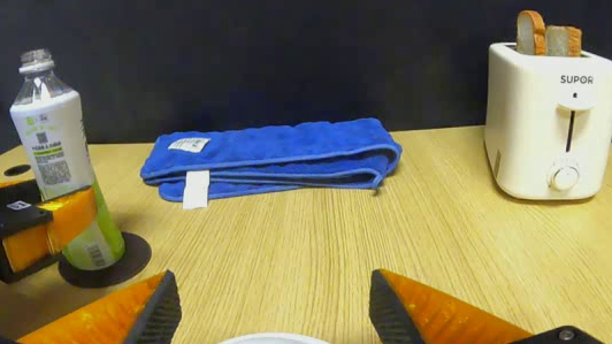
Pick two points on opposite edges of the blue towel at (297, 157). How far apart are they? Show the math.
Actual size ≈ 35.2 cm
Endpoints: (141, 168), (401, 151)
Apparent size = √((401 − 141)² + (168 − 151)²) = 261 px
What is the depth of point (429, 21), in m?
0.485
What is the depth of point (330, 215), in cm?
36.4
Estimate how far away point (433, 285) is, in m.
0.228
